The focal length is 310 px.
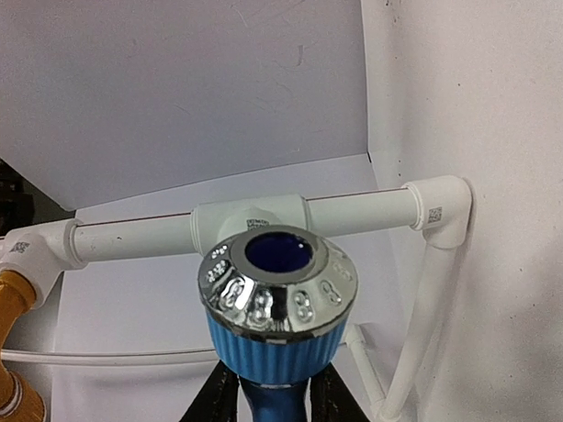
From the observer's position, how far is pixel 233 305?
6.8cm

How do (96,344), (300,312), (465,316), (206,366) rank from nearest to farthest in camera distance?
(300,312), (465,316), (206,366), (96,344)

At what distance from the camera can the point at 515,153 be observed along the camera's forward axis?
16.2 centimetres

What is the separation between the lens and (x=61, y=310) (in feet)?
2.270

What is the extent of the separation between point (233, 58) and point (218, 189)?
0.355 metres

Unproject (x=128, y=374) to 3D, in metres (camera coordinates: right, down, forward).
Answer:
(-0.349, 0.375, 0.588)

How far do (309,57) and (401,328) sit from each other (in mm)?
528

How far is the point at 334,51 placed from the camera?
1.600 feet

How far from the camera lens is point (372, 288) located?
588 mm

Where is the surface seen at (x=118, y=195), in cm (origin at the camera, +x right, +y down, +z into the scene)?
(-51.0, -4.7, 88.6)

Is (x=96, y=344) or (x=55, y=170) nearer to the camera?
(x=96, y=344)

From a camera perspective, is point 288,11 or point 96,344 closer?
point 288,11

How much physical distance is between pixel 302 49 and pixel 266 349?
0.526m

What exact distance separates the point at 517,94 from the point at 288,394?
0.205 metres

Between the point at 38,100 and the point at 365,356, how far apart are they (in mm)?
909

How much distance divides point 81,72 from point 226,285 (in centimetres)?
66.9

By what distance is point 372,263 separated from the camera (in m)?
0.612

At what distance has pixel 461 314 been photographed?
269 mm

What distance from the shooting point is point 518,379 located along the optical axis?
0.147 metres

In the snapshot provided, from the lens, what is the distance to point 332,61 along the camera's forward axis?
1.659 ft

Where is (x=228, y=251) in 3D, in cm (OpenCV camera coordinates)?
(-1.3, 1.0, 7.8)

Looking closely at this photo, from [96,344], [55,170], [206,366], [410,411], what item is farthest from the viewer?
[55,170]

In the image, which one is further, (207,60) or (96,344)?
(96,344)
